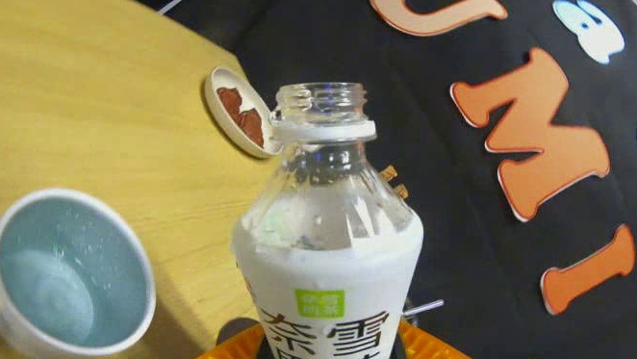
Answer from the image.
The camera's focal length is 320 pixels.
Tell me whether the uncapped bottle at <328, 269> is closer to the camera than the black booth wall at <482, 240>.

yes

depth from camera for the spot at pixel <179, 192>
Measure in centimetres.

~35.7 centimetres

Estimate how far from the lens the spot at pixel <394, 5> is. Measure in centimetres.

~65.6 centimetres

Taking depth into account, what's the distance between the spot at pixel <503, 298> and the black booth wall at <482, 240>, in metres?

~0.171 metres

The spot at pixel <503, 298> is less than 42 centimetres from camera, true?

no

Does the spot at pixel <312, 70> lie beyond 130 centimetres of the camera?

no

